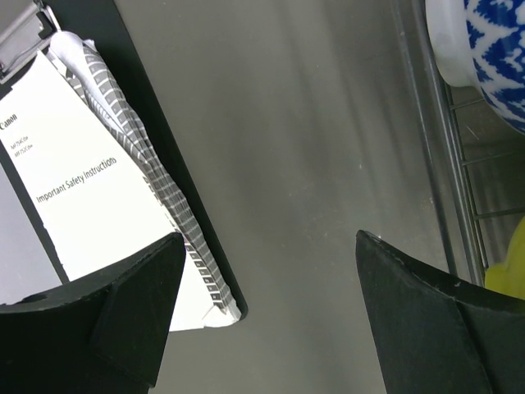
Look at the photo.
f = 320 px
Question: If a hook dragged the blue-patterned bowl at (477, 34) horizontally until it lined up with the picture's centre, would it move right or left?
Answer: left

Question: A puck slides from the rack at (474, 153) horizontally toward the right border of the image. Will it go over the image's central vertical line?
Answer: no

